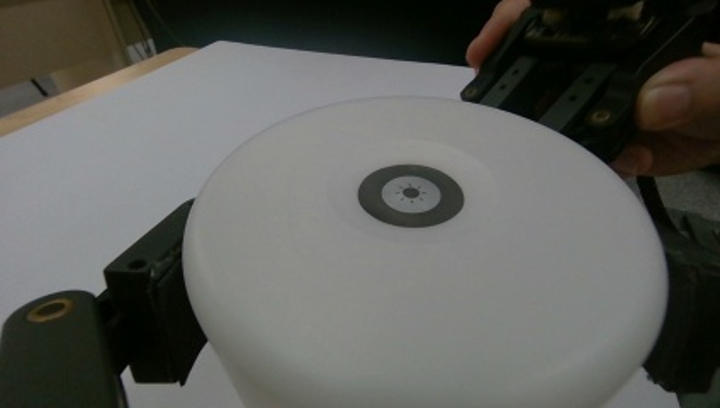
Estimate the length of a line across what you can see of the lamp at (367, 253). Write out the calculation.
Actual size: about 8.2 cm
Opposite edges: (184, 253), (661, 253)
Apparent size = 661 - 184 = 477 px
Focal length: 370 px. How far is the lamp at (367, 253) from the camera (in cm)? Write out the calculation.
Depth = focal length * actual size / apparent size = 370 * 8.2 / 477 = 6.4 cm
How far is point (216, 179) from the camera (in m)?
0.078
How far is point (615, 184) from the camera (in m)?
0.074
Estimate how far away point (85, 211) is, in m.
0.251
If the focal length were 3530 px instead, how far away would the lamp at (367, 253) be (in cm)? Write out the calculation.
Depth = focal length * actual size / apparent size = 3530 * 8.2 / 477 = 60.7 cm
